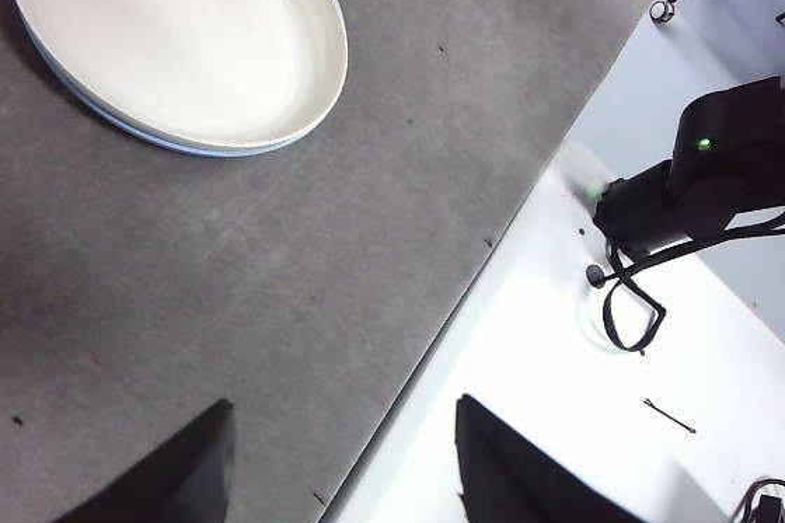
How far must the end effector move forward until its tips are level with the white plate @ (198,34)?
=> roughly 324 mm
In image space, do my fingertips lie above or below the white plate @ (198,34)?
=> below
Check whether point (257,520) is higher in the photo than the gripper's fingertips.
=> no
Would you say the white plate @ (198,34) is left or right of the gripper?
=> left
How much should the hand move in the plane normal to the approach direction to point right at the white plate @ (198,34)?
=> left by 95 mm, up by 65 mm
